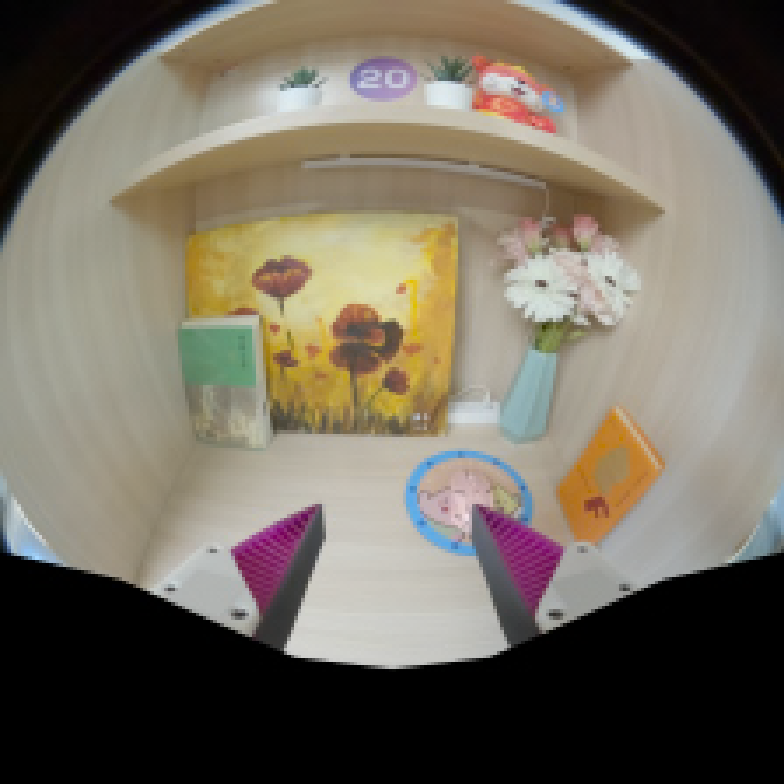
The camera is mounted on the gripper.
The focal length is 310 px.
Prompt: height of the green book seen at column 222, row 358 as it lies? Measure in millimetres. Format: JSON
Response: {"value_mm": 232}

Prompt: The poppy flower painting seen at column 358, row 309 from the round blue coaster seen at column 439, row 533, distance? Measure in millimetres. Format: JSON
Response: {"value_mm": 370}

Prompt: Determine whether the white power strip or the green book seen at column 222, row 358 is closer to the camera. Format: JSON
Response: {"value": "green book"}

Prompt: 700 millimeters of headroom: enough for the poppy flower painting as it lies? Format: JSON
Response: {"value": true}

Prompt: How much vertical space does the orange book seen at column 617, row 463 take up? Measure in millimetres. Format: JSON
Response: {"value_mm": 191}

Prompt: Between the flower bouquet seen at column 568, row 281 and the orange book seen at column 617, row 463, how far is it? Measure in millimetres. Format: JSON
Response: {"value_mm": 263}

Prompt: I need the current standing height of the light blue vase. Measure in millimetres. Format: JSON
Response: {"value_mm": 190}

